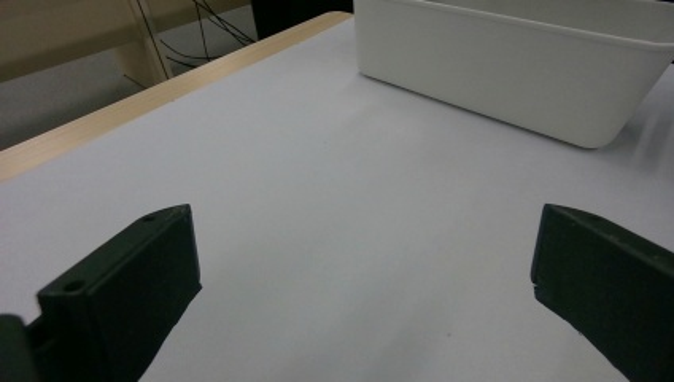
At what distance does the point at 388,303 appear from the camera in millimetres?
205

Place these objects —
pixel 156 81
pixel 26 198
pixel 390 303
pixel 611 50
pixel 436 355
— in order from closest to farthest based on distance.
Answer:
pixel 436 355 → pixel 390 303 → pixel 611 50 → pixel 26 198 → pixel 156 81

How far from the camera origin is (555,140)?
12.53 inches

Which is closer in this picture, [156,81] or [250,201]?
[250,201]

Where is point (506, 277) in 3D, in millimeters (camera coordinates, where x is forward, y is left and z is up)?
(216, -107, -54)

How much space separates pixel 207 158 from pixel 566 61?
0.31m

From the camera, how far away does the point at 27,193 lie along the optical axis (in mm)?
277

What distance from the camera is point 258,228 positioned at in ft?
0.81

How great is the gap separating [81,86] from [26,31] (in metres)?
0.73

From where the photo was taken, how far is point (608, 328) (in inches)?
2.96

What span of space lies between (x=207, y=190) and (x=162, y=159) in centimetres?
6.6

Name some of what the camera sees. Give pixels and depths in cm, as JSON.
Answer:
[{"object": "bin", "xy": [509, 72], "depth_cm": 29.8}]

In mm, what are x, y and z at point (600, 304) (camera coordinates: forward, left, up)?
(77, -59, -25)

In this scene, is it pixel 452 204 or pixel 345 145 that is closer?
pixel 452 204

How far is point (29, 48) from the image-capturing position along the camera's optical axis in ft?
4.04

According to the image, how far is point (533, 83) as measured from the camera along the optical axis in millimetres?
291

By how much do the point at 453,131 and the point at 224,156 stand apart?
0.22 meters

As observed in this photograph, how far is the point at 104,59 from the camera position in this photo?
2.01 m
